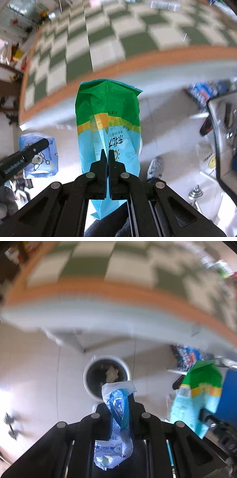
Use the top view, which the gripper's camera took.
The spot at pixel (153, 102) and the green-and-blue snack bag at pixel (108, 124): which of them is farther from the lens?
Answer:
The spot at pixel (153, 102).
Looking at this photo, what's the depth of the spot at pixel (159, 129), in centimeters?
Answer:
86 cm.
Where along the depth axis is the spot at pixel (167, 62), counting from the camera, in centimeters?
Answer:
18 cm.
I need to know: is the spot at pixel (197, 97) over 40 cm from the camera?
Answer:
Yes.
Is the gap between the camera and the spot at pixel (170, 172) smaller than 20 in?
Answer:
No.
